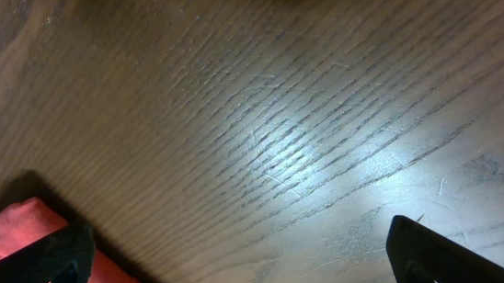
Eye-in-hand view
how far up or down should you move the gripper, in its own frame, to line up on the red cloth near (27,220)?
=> 5.9 centimetres down
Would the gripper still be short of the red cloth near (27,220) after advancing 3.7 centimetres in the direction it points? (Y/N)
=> Y
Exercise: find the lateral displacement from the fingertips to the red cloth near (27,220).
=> 13.6 centimetres to the left
